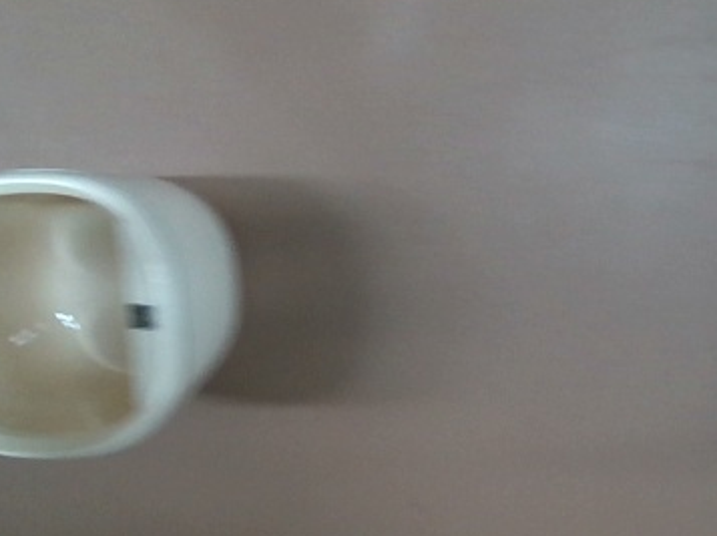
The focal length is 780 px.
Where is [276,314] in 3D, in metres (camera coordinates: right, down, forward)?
(-0.050, 0.029, 0.480)

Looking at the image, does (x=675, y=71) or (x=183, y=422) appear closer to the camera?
(x=675, y=71)

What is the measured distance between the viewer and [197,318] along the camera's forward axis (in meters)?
0.420

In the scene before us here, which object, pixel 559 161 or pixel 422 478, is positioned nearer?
pixel 559 161

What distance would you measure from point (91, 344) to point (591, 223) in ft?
0.954

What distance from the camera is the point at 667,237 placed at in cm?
44.9

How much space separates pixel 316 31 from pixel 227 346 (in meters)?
0.196

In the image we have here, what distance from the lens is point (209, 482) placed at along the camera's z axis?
0.501m

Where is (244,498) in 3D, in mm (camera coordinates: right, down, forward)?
(-75, 152, 501)

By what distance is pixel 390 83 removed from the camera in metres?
0.453

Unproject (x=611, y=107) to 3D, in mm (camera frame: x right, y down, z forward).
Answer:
(145, -91, 443)

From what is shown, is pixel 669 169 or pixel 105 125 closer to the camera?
pixel 669 169

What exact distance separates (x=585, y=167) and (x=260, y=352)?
226mm

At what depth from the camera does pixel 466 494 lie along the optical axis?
48.4 cm

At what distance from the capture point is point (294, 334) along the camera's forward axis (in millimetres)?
481

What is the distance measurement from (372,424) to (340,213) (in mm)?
133

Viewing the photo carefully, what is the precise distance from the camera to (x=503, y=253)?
460mm

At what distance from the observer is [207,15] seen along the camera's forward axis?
1.503 feet

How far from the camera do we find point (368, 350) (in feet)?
1.565

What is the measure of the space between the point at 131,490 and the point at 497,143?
0.323m

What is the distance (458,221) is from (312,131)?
3.97 inches
